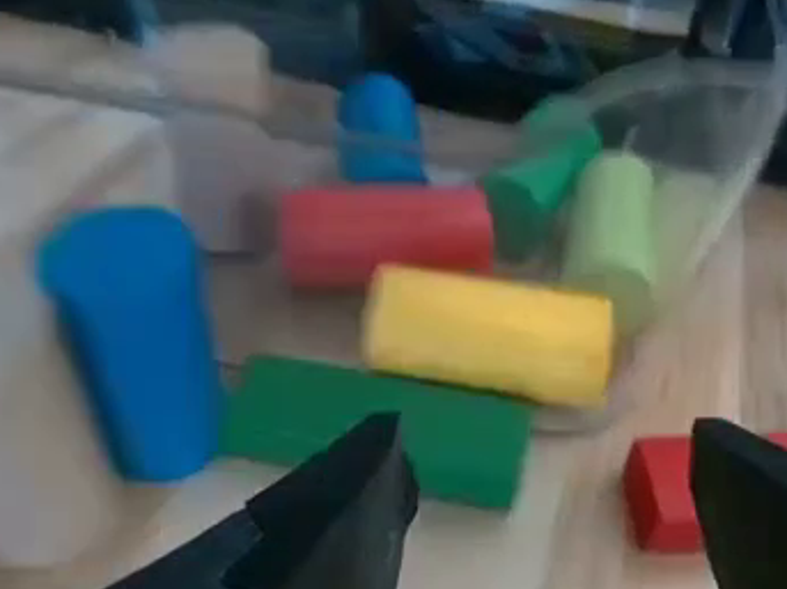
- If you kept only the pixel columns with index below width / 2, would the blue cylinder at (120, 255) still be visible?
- Yes.
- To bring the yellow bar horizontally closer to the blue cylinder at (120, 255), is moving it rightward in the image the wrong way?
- Yes.
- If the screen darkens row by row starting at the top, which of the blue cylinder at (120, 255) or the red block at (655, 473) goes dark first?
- The blue cylinder.
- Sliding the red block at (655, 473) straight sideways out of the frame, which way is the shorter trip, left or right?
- Right.
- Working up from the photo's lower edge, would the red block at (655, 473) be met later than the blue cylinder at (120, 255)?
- No.
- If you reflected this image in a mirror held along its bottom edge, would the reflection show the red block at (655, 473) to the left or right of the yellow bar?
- Right.
